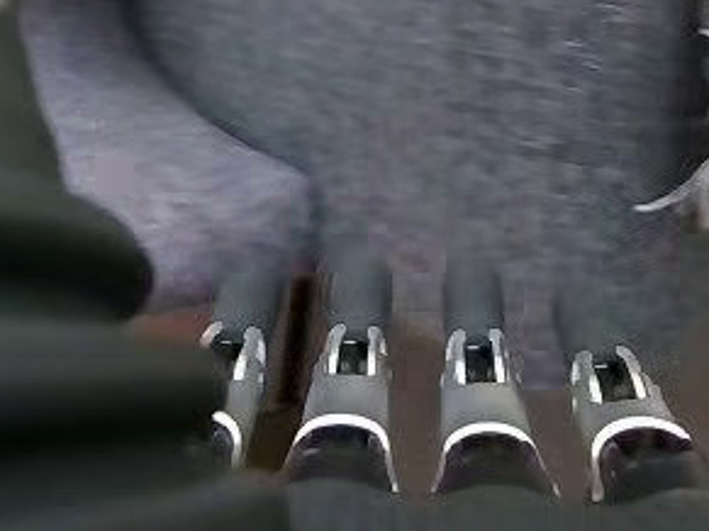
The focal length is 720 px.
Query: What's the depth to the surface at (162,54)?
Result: It's roughly 56.2 cm from the lens.
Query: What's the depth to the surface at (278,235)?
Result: It's roughly 43.1 cm from the lens.
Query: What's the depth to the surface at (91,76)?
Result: It's roughly 51.0 cm from the lens.
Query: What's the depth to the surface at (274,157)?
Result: It's roughly 45.8 cm from the lens.
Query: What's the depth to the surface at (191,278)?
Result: It's roughly 40.4 cm from the lens.
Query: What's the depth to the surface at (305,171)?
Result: It's roughly 44.5 cm from the lens.
